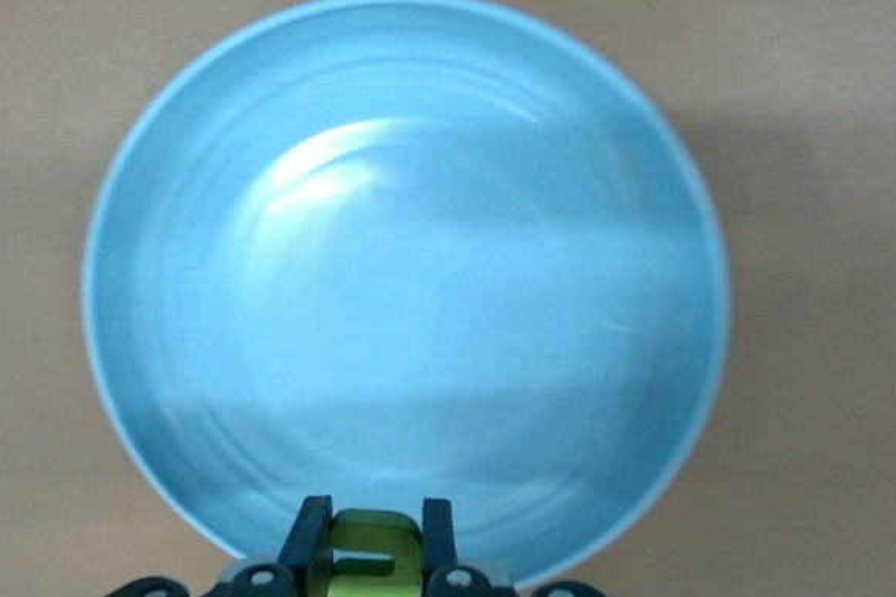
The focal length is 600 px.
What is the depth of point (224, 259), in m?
0.204
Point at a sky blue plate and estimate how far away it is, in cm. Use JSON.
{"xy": [405, 258], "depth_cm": 20.1}
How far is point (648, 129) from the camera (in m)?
0.166
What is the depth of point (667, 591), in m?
0.241
